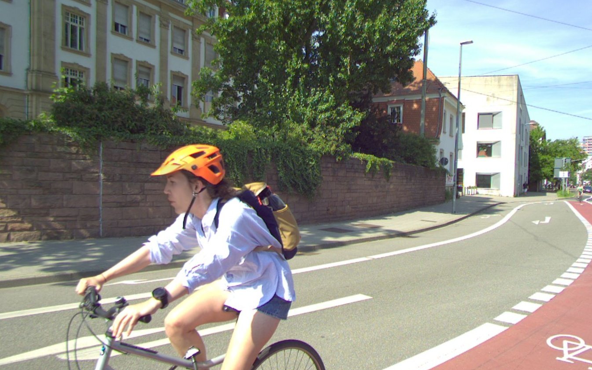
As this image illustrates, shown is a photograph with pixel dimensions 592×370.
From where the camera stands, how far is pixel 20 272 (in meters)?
6.90

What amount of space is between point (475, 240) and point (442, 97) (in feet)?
72.1

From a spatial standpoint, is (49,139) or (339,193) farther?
(339,193)

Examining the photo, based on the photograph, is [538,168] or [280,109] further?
[538,168]

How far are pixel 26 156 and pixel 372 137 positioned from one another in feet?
60.5

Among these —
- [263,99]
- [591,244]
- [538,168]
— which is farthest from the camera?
[538,168]

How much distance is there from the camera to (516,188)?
49944mm

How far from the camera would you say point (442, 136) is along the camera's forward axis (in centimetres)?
3173

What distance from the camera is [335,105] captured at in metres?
20.8

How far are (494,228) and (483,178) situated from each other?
45.7 m

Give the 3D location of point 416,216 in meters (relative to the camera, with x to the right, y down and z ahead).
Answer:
(5.25, 1.32, 18.89)

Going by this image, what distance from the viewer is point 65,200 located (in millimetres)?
9863

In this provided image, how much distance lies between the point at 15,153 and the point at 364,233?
9.10m

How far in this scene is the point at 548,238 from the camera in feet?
42.3

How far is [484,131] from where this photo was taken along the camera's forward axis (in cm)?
5162

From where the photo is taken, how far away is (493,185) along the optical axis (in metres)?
51.6

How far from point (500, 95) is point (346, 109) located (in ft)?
124

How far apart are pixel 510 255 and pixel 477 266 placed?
6.23ft

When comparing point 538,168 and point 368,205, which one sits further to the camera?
point 538,168

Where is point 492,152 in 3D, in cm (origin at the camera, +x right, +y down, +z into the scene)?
(2493, -395, 5520)

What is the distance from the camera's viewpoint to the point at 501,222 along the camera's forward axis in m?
18.2

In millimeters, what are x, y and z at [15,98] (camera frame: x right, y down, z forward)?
(-17325, -5144, 27196)

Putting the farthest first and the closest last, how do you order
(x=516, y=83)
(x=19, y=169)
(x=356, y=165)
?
(x=516, y=83) → (x=356, y=165) → (x=19, y=169)
